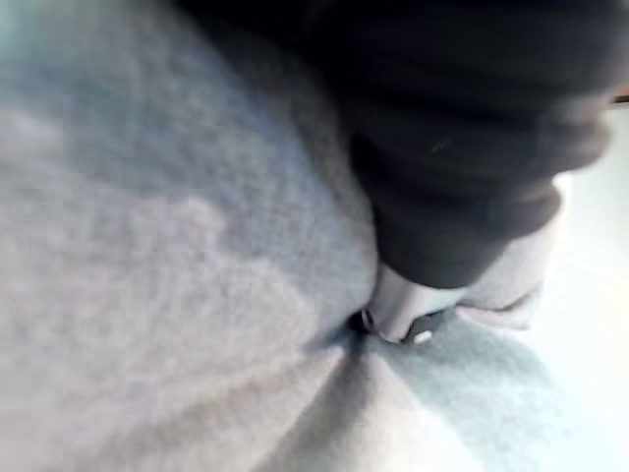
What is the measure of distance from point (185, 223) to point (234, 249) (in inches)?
0.70

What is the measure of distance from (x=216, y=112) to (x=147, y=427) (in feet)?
0.287

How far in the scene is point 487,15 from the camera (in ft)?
0.248

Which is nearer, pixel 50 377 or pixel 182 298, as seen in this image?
pixel 50 377

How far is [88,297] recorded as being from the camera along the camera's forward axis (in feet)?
0.211

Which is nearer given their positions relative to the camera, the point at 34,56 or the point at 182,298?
the point at 34,56

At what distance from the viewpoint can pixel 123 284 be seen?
0.071 meters

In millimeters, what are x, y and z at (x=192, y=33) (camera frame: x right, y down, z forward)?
(-26, -42, 59)

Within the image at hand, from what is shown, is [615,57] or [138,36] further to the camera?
[615,57]

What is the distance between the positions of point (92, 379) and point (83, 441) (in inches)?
0.65

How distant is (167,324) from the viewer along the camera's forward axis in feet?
0.268

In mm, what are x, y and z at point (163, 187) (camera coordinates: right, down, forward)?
(-41, -15, 77)

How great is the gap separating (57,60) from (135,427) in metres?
0.085

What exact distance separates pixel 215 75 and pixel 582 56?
0.096 metres

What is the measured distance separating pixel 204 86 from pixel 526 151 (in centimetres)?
9.8

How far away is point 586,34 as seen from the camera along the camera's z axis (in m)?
0.075

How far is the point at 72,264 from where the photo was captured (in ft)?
0.200

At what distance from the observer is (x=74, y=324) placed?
0.063 metres

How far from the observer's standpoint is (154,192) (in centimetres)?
7.5

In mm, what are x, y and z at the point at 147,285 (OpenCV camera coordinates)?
(-44, 10, 76)

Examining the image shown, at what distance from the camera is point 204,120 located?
3.10 inches
